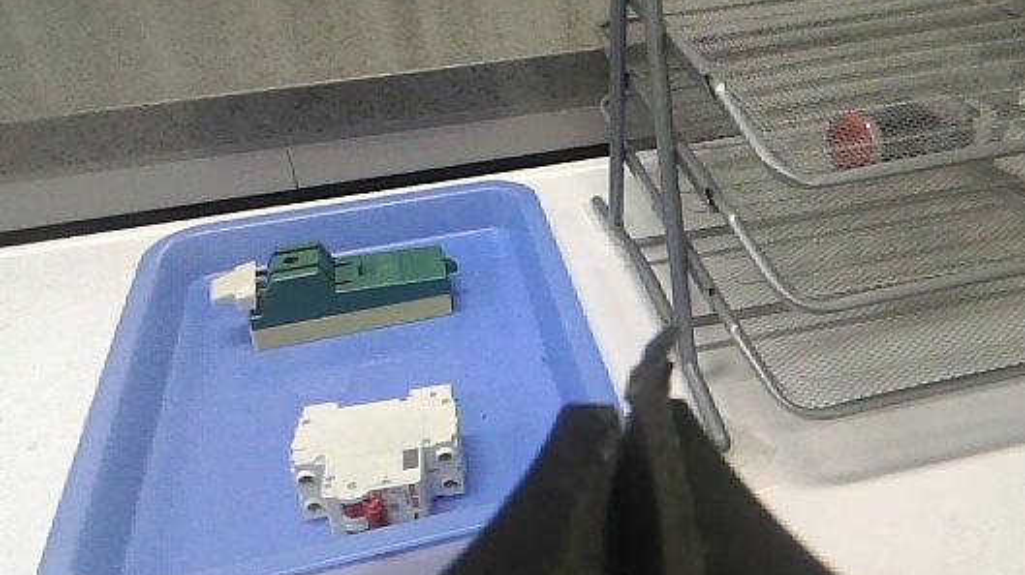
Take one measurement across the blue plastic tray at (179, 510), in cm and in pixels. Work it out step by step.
Real size: about 26.1 cm
Edges: (82, 439), (586, 323)
Apparent size = sqrt((586 - 82)^2 + (439 - 323)^2) = 517 px
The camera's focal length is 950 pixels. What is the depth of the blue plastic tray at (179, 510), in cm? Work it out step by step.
Distance from the camera = focal length * real size / apparent size = 950 * 26.1 / 517 = 48.0 cm
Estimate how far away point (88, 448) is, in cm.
47.0
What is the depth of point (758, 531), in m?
0.084
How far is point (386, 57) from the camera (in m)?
0.746
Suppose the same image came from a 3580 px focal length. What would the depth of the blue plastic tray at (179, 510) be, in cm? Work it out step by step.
Distance from the camera = focal length * real size / apparent size = 3580 * 26.1 / 517 = 180.7 cm
